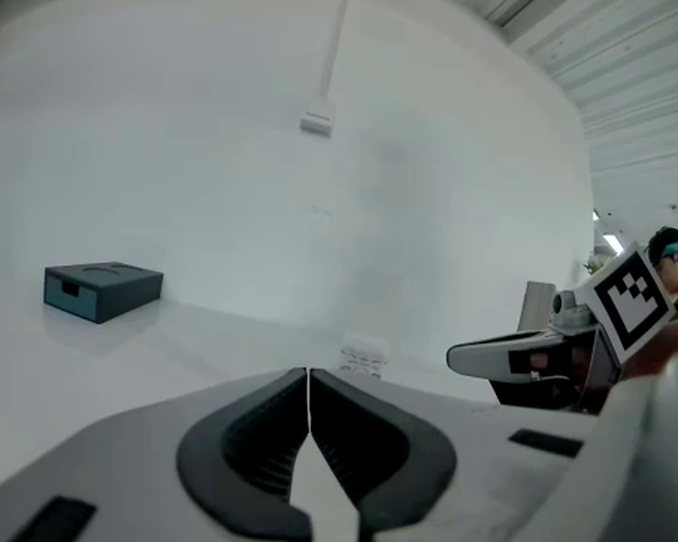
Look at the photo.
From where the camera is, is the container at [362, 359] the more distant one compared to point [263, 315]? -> No
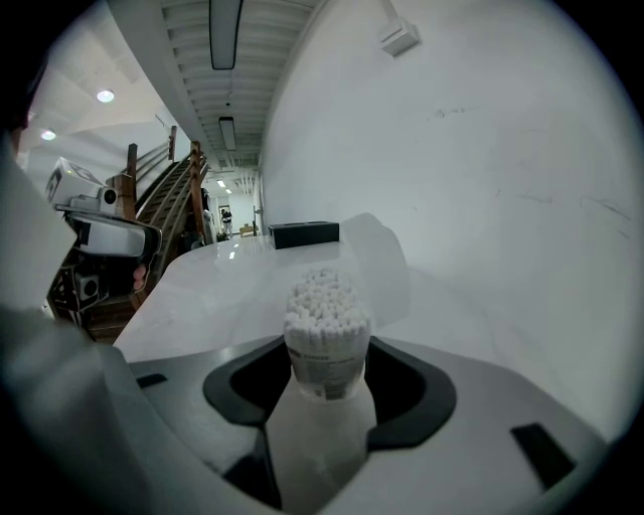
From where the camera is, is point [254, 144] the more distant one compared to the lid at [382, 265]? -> Yes
